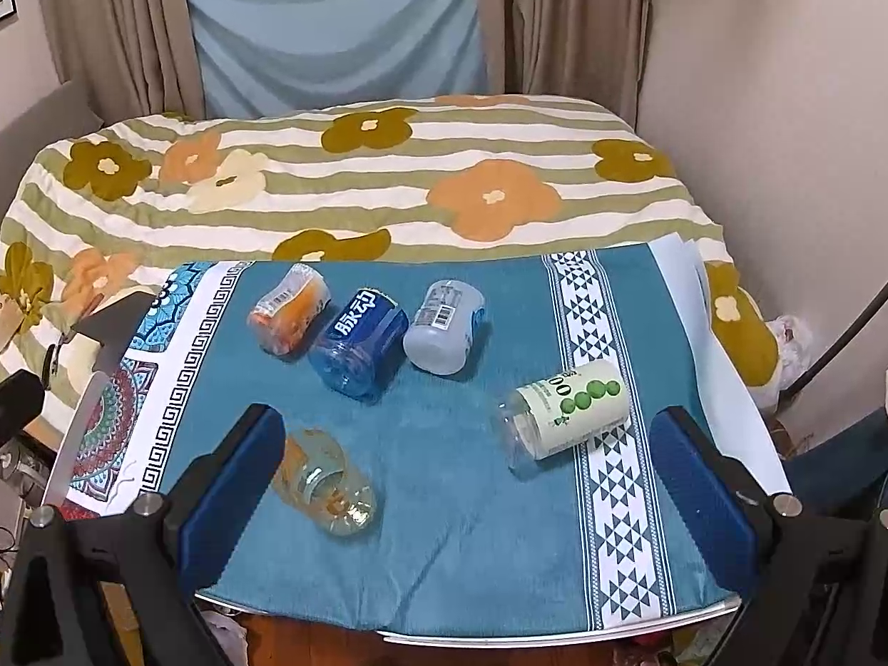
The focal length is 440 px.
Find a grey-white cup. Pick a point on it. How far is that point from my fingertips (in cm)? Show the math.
Where the fingertips would meet: pixel (467, 408), depth ≈ 12.9 cm
Grey-white cup: pixel (445, 326), depth ≈ 38.9 cm
Forward = object depth - fingertip depth = 38.9 - 12.9 = 26.0 cm
Right of the fingertips ≈ -1.7 cm
Down from the fingertips ≈ -0.2 cm
Straight-line distance = √(forward² + right² + down²) = √(26.0² + (-1.7)² + (-0.2)²) = 26.1 cm
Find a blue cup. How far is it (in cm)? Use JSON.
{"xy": [359, 342], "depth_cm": 37.9}
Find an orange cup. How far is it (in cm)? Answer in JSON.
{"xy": [288, 308], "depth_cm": 41.7}
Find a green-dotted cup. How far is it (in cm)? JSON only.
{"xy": [563, 417], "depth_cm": 32.2}
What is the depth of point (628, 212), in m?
0.854
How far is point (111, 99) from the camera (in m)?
1.169
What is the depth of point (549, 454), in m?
0.329
